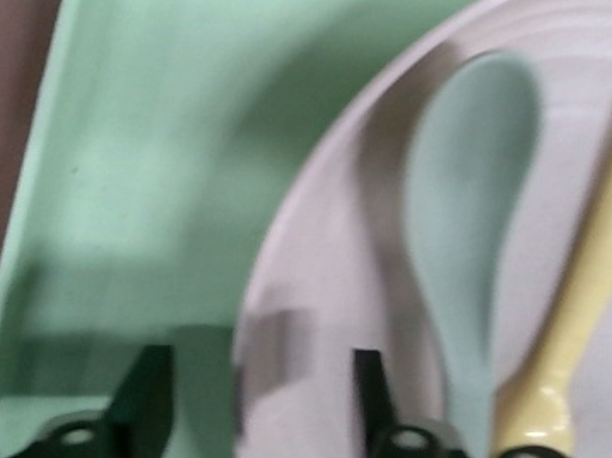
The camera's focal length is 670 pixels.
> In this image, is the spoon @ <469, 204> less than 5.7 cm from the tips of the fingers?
Nope.
